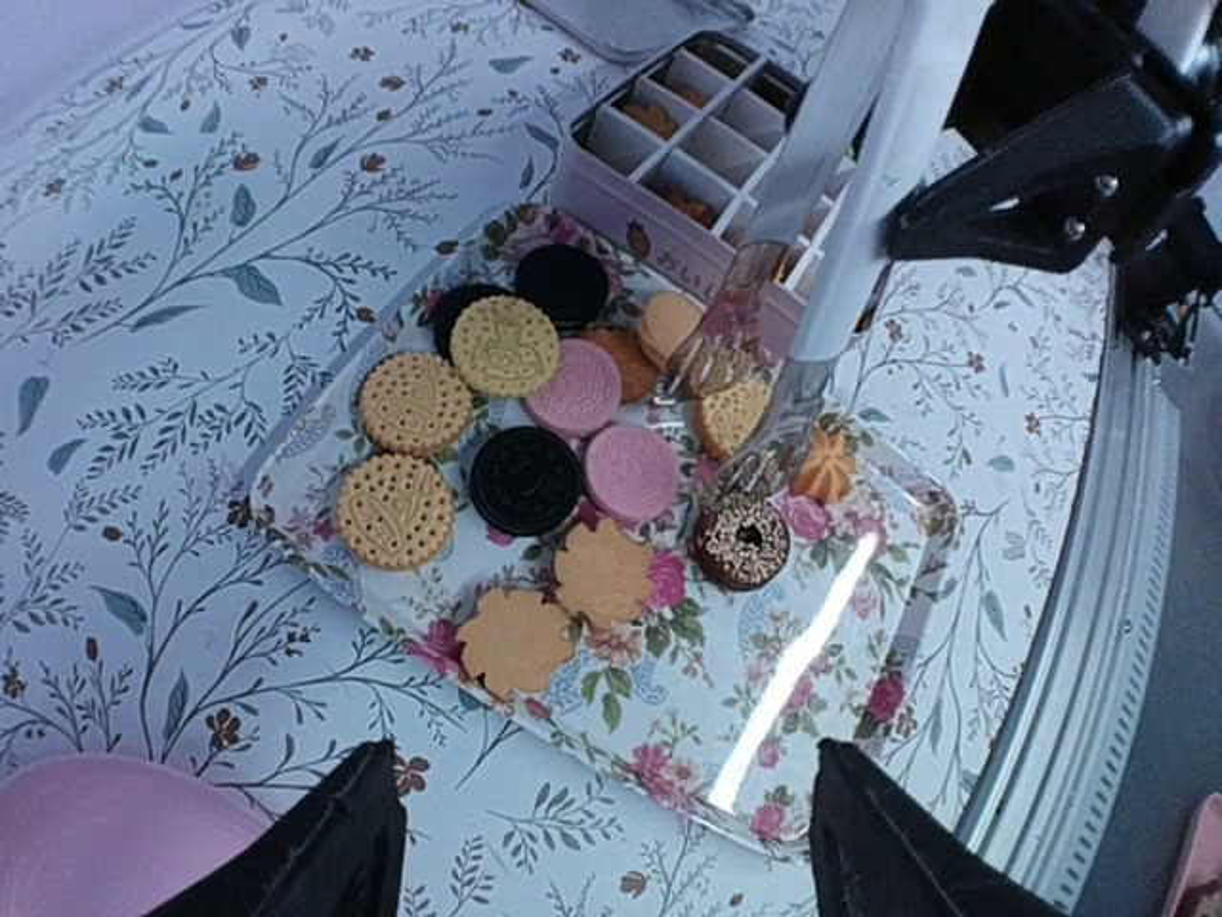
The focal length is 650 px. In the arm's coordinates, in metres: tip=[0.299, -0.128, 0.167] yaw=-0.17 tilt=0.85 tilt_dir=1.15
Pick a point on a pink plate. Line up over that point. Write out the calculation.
Pink plate: at (107, 835)
Where the gripper would land: (499, 725)
Offset right in the image ≈ -0.161 m
Offset up in the image ≈ -0.064 m
Image right, in the arm's axes = (cos(yaw), sin(yaw)) = (cos(-0.17), sin(-0.17)) = (0.986, -0.169)
Image up, in the arm's axes = (-sin(yaw), cos(yaw)) = (0.169, 0.986)
Move = offset right × image right + offset up × image up = -0.161 × (0.986, -0.169) + (-0.064) × (0.169, 0.986) = (-0.170, -0.036) m
New position = tip + move = (0.299, -0.128) + (-0.170, -0.036) = (0.129, -0.164) m
Distance to move = √((-0.170)² + (-0.036)²) = 0.174 m
Lined up before moving (within 0.02 m)? 0.174 ≥ 0.02, so no
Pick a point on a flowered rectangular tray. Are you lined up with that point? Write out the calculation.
Flowered rectangular tray: at (707, 702)
Where the gripper would land: (499, 725)
Offset right in the image ≈ 0.088 m
Offset up in the image ≈ 0.009 m
Image right, in the arm's axes = (cos(yaw), sin(yaw)) = (cos(-0.17), sin(-0.17)) = (0.986, -0.169)
Image up, in the arm's axes = (-sin(yaw), cos(yaw)) = (0.169, 0.986)
Move = offset right × image right + offset up × image up = 0.088 × (0.986, -0.169) + 0.009 × (0.169, 0.986) = (0.088, -0.006) m
New position = tip + move = (0.299, -0.128) + (0.088, -0.006) = (0.387, -0.134) m
Distance to move = √(0.088² + (-0.006)²) = 0.088 m
Lined up (within 0.02 m)? 0.088 ≥ 0.02, so no
